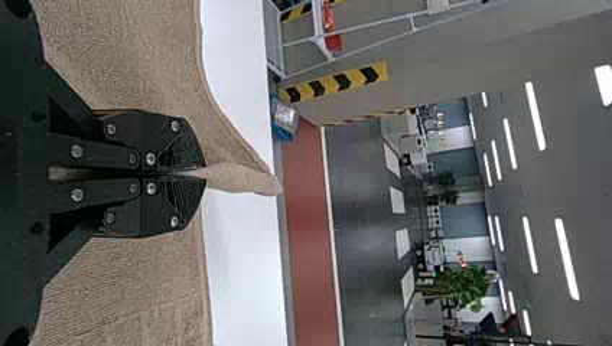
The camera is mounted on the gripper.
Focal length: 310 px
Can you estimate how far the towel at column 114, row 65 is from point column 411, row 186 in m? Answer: 9.71
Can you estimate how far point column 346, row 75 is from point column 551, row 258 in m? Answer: 5.89
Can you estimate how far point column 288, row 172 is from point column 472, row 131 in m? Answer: 11.99
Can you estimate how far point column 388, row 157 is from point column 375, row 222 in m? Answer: 2.17
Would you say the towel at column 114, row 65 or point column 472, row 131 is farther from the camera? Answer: point column 472, row 131
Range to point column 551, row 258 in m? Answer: 5.66
